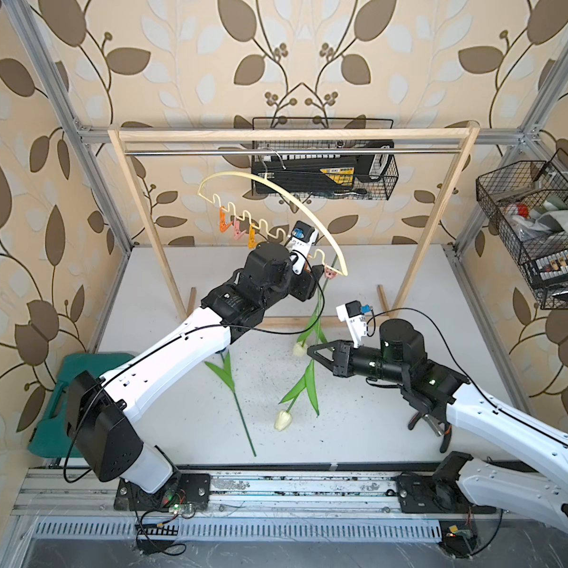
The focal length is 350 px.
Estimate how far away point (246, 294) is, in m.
0.575
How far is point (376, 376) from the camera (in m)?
0.646
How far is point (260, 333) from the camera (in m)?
0.523
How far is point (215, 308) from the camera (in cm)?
53.8
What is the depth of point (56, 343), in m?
0.885
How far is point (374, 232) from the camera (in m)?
1.218
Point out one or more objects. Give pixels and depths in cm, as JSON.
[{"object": "yellow clip hanger", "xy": [226, 212], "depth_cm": 79.6}, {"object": "blue artificial tulip", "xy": [225, 371], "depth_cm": 92.5}]
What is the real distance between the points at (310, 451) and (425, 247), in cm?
53.5
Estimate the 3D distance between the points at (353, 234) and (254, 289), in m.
0.753
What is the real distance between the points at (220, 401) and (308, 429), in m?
0.231
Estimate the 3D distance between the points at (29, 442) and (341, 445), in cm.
71.0
